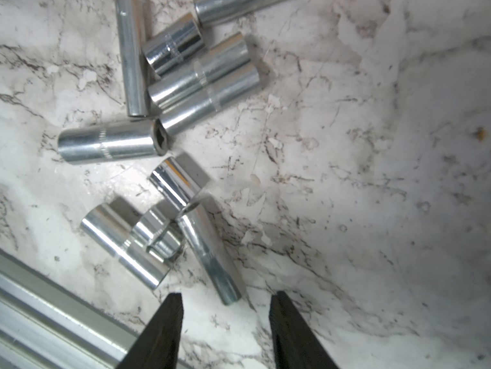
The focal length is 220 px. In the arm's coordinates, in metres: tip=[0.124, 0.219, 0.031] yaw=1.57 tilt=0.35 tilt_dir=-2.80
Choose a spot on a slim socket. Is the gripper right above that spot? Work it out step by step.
Slim socket: pixel (209, 253)
Going straight down, the gripper lands at: (232, 289)
Offset right in the picture ≈ -0.011 m
Offset up in the picture ≈ 0.017 m
Picture right, in the arm's axes = (cos(yaw), sin(yaw)) = (cos(1.57), sin(1.57)) = (0.001, 1.000)
Picture up, in the arm's axes = (-sin(yaw), cos(yaw)) = (-1.000, 0.001)
Move = offset right × picture right + offset up × picture up = -0.011 × (0.001, 1.000) + 0.017 × (-1.000, 0.001) = (-0.017, -0.011) m
New position = tip + move = (0.124, 0.219) + (-0.017, -0.011) = (0.107, 0.208) m
Distance to move = √((-0.017)² + (-0.011)²) = 0.02025 m
Lined up (within 0.02 m)? 0.02025 ≥ 0.02, so no
